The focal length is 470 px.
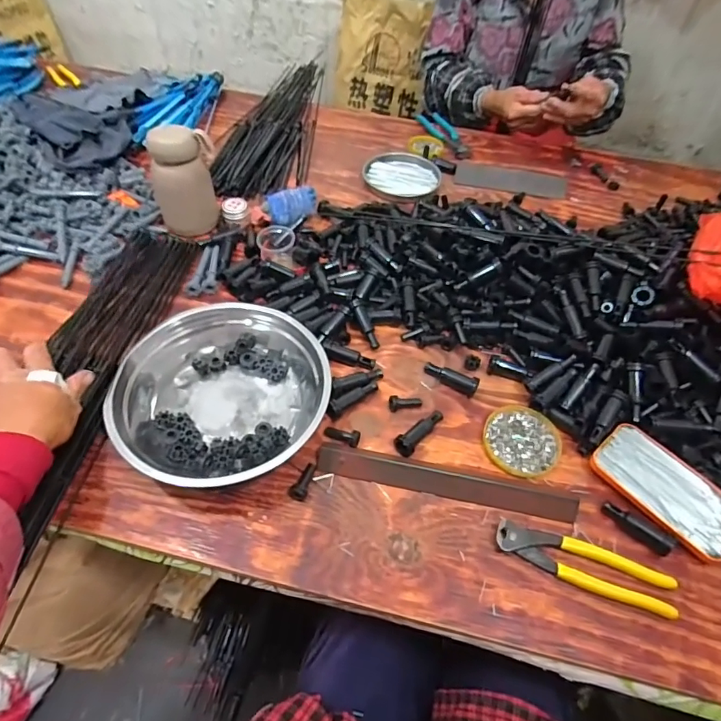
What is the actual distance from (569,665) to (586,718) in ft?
2.696

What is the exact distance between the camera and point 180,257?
2.231 feet

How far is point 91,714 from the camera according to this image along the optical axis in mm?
963

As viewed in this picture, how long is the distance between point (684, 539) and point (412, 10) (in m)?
1.375

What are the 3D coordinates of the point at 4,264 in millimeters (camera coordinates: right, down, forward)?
(-489, -132, 651)

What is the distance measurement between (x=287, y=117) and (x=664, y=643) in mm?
1002

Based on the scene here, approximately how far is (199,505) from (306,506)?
106 millimetres

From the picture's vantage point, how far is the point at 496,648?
427mm

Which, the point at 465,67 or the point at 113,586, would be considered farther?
the point at 465,67

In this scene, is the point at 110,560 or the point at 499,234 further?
the point at 110,560

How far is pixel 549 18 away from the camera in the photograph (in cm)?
104.3

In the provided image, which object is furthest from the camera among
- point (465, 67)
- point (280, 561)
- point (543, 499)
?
point (465, 67)

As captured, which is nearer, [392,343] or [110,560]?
[392,343]

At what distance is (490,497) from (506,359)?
196mm

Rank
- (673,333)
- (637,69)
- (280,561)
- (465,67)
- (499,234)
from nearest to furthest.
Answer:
(280,561) < (673,333) < (499,234) < (465,67) < (637,69)

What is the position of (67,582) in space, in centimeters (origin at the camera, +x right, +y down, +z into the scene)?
(-48.4, 36.7, 78.4)

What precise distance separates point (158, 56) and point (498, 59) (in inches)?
55.35

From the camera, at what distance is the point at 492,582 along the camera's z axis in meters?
0.445

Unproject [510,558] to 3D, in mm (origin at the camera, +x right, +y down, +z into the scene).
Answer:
(144, 191, 457)

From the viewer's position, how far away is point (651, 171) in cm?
92.2

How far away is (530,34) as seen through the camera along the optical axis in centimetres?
105.9

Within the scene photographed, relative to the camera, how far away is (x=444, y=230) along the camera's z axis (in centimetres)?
67.2

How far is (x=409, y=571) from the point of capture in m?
0.446
